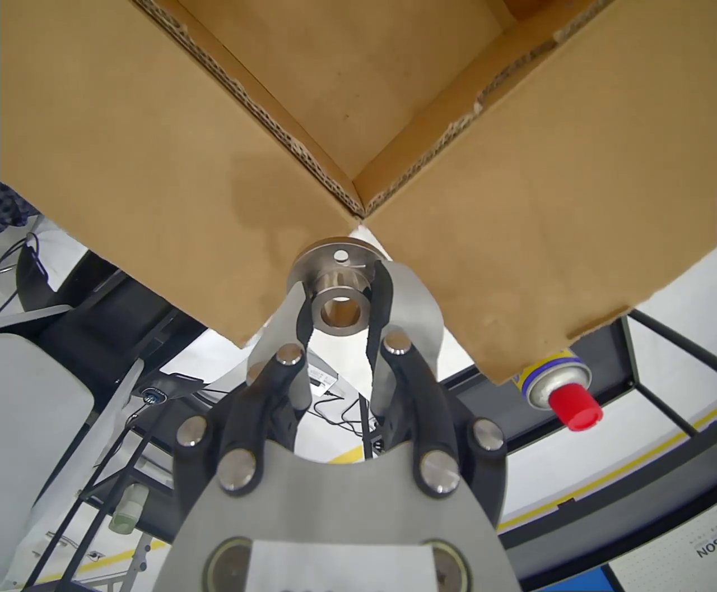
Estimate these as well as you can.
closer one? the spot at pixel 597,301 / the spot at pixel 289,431 the spot at pixel 289,431
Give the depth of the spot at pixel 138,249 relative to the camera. 15.2 cm
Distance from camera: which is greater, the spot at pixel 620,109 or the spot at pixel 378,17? the spot at pixel 378,17
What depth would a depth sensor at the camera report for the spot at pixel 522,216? 13.3 cm
